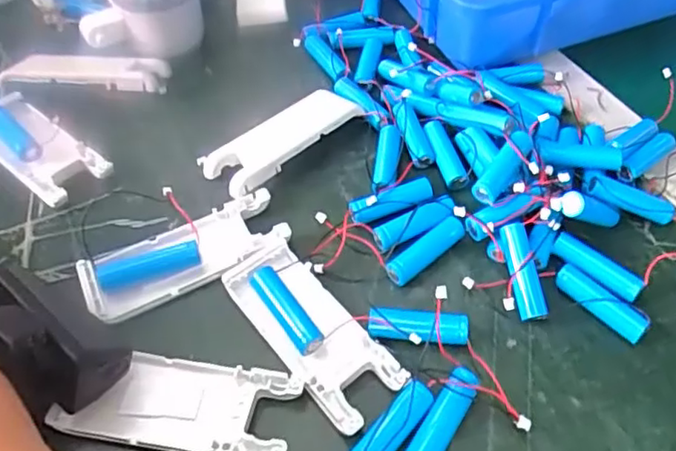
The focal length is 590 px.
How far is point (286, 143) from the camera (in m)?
0.373
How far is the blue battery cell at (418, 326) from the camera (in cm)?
29.9
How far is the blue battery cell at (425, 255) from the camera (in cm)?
33.4
